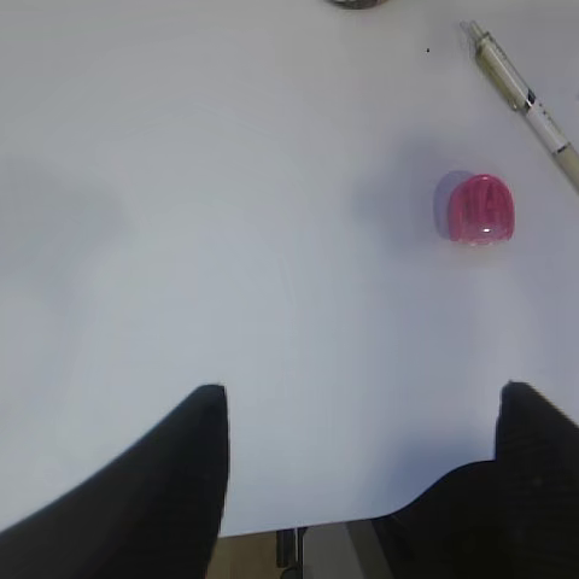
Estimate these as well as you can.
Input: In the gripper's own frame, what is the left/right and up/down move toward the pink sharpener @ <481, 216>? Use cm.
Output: 7.2 cm to the right and 2.3 cm down
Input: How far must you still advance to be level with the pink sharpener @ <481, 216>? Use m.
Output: About 0.235 m
